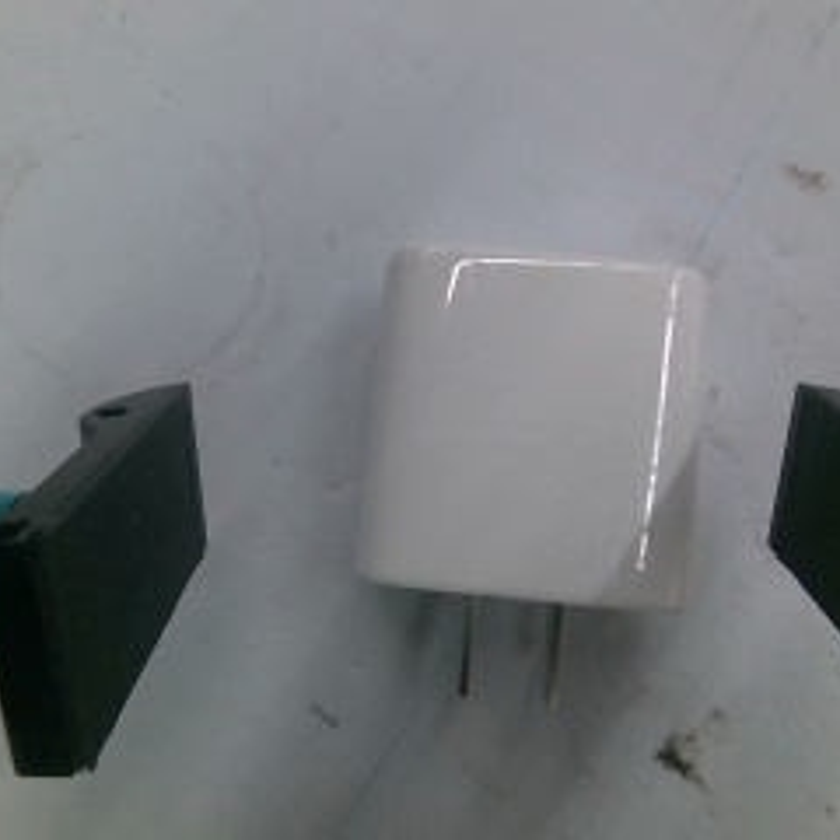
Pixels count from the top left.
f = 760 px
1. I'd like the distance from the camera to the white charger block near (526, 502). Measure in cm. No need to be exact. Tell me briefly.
The camera sees the white charger block near (526, 502) at a depth of 10 cm.
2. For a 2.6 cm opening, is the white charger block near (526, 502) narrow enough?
No
